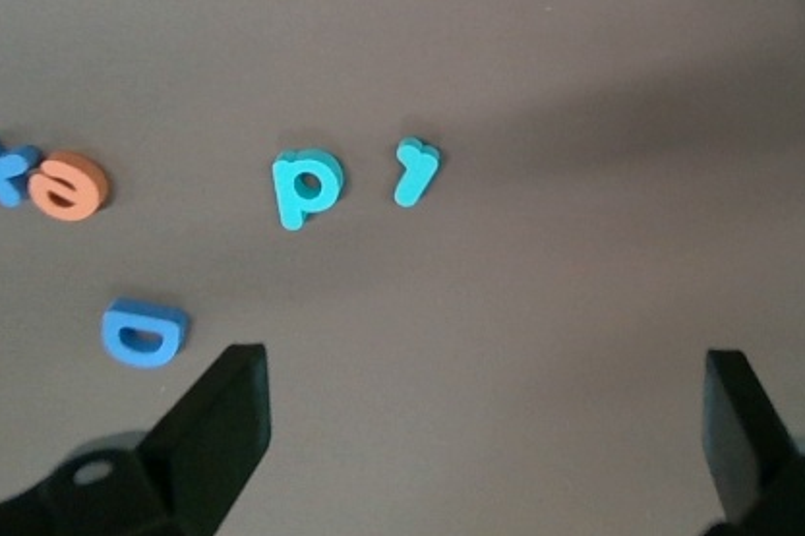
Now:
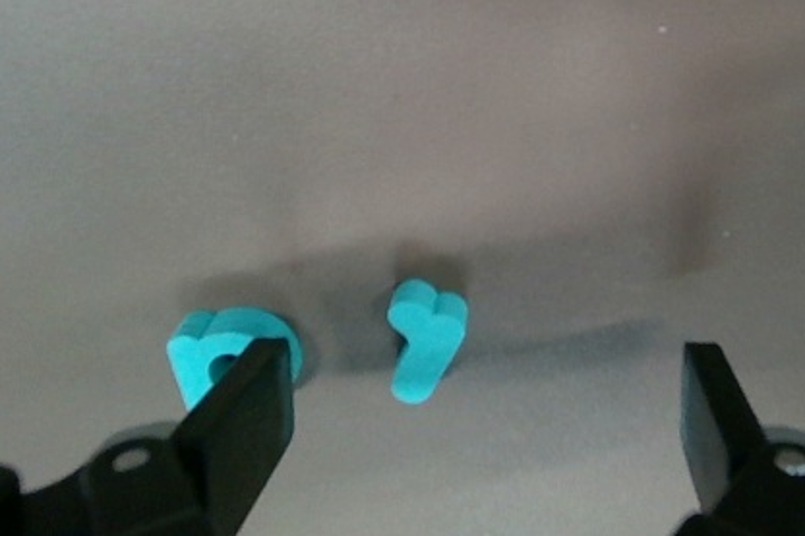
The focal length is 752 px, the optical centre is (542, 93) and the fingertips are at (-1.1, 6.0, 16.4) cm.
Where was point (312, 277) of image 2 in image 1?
[354, 130]
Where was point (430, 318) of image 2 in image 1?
[419, 155]
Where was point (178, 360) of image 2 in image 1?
[278, 174]
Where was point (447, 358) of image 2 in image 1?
[427, 179]
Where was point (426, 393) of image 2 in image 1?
[414, 200]
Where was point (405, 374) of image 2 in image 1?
[403, 188]
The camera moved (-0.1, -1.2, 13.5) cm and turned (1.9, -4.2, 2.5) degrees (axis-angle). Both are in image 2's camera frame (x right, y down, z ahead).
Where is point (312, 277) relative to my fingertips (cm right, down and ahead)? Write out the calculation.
Match in image 1: (354, 130)
Lens distortion: small
Corrected for the turn = (354, 130) rotated by (-1.9, 4.2, -2.5) degrees = (414, 161)
Shift in y = 161 - 277 = -116 px
Pixels from centre = 161 - 93 = 68 px
Depth = (focal length * move down - pixels from centre * move ahead) / shift = (752 * (-1.2) - 68 * 13.5) / (-116) = (-902.4 - 918) / (-116) = -1820.4 / (-116) = 15.7 cm
Right of the camera = (x - centre x) * depth / focal length = (312 - 542) * 15.7 / 752 = -4.8 cm
Down from the camera = (y - centre y) * depth / focal length = (277 - 93) * 15.7 / 752 = 3.8 cm
Offset = (right, down, depth) - fingertips = (-4.8, 3.8, 15.7) - (-1.1, 6.0, 16.4) = (-3.7, -2.2, -0.7) cm
Between the fingers? no
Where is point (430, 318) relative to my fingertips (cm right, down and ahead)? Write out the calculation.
Match in image 1: (419, 155)
Lens distortion: small
Corrected for the turn = (419, 155) rotated by (-1.9, 4.2, -2.5) degrees = (478, 184)
Shift in y = 184 - 318 = -134 px
Pixels from centre = 184 - 93 = 91 px
Depth = (focal length * move down - pixels from centre * move ahead) / shift = (752 * (-1.2) - 91 * 13.5) / (-134) = (-902.4 - 1228.5) / (-134) = -2130.9 / (-134) = 15.9 cm
Right of the camera = (x - centre x) * depth / focal length = (430 - 542) * 15.9 / 752 = -2.4 cm
Down from the camera = (y - centre y) * depth / focal length = (318 - 93) * 15.9 / 752 = 4.8 cm
Offset = (right, down, depth) - fingertips = (-2.4, 4.8, 15.9) - (-1.1, 6.0, 16.4) = (-1.3, -1.2, -0.5) cm
Between the fingers? maybe
